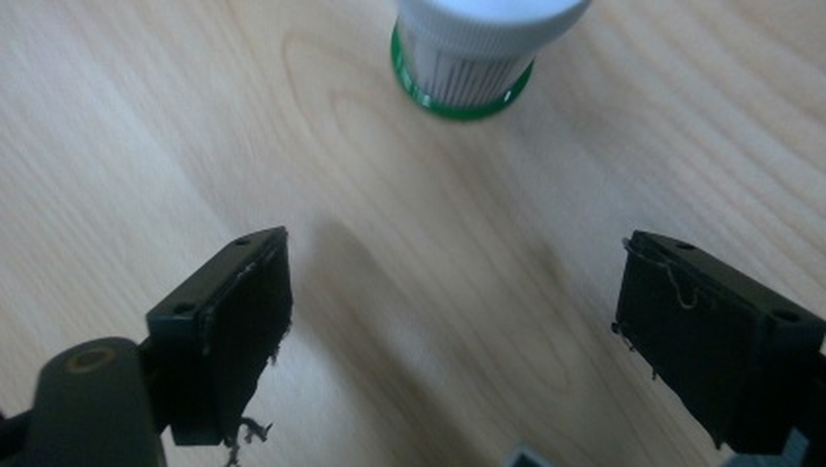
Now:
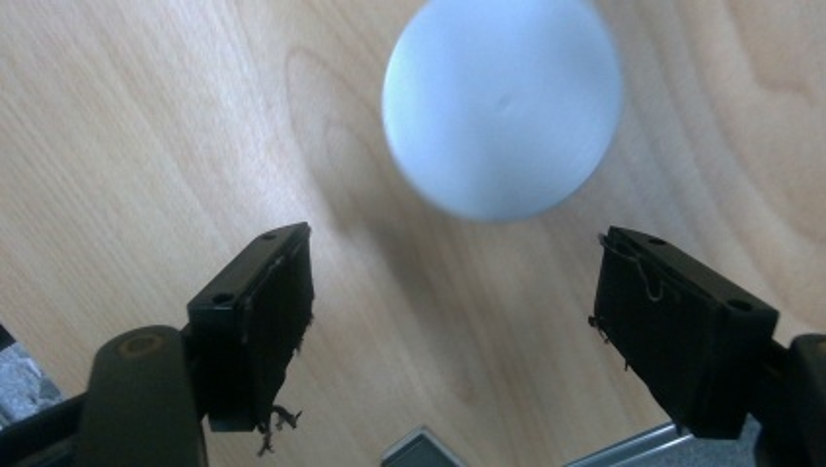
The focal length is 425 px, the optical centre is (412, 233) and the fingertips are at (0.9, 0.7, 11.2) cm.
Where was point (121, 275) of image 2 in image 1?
[133, 314]
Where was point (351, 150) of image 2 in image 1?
[364, 119]
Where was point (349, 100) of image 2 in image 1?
[352, 70]
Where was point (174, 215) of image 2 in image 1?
[186, 229]
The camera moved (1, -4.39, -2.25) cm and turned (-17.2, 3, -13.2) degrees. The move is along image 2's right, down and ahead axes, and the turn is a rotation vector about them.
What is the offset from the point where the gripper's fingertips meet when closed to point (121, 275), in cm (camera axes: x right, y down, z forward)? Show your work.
In image 1: (133, 314)
Lens distortion: small
Corrected for the turn = (133, 314) rotated by (17.2, -3, 13.2) degrees = (100, 115)
Disparity in y = 115 - 275 = -160 px
Pixels from centre = 115 - 233 = -118 px
Depth = (focal length × move down - pixels from centre × move ahead) / disparity = (425 × (-4.39) - (-118) × (-2.25)) / (-160) = (-1865.75 - 265.5) / (-160) = -2131.25 / (-160) = 13.3 cm
Right of the camera = (x - centre x) × depth / focal length = (121 - 412) × 13.3 / 425 = -9.1 cm
Down from the camera = (y - centre y) × depth / focal length = (275 - 233) × 13.3 / 425 = 1.3 cm
Offset = (right, down, depth) - fingertips = (-9.1, 1.3, 13.3) - (0.9, 0.7, 11.2) = (-10.0, 0.6, 2.1) cm
Between the fingers? no
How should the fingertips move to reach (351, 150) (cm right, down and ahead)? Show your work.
In image 1: (364, 119)
Lens distortion: small
Corrected for the turn = (364, 119) rotated by (17.2, -3, 13.2) degrees = (380, -48)
Disparity in y = -48 - 150 = -198 px
Pixels from centre = -48 - 233 = -281 px
Depth = (focal length × move down - pixels from centre × move ahead) / disparity = (425 × (-4.39) - (-281) × (-2.25)) / (-198) = (-1865.75 - 632.25) / (-198) = -2498 / (-198) = 12.6 cm
Right of the camera = (x - centre x) × depth / focal length = (351 - 412) × 12.6 / 425 = -1.8 cm
Down from the camera = (y - centre y) × depth / focal length = (150 - 233) × 12.6 / 425 = -2.5 cm
Offset = (right, down, depth) - fingertips = (-1.8, -2.5, 12.6) - (0.9, 0.7, 11.2) = (-2.7, -3.2, 1.4) cm
Between the fingers? no
